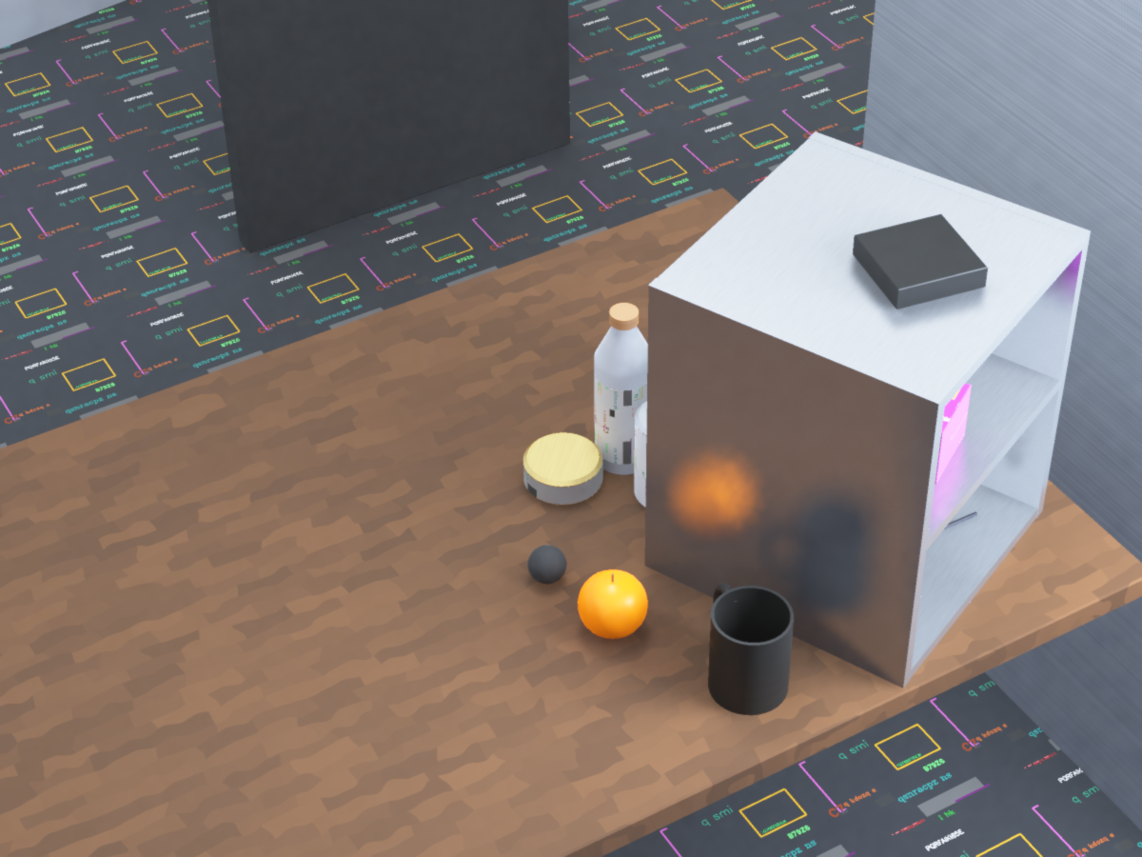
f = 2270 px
Looking at this photo, what's the depth of the bottle at (620, 388)? I need it in metres. -> 2.37m
Estimate how far from the lens the mug at (749, 648) is. I need it in metres. -> 2.12m
Tell me how far it is between point (667, 476) and the can at (562, 468). I need it in metres. -> 0.19m
Does the ball at (546, 564) sit beyond the 3m mark from the camera? Answer yes or no. -> no
Point (113, 303) is less than 8m from camera, true? Answer yes or no. -> yes
Estimate how far from the lens the can at (562, 468) is. I need it in metres. -> 2.40m
Pick the farther one: point (364, 435) or point (788, 265). -> point (364, 435)
Estimate how far from the lens point (667, 476) is. I need it in metres. -> 2.24m
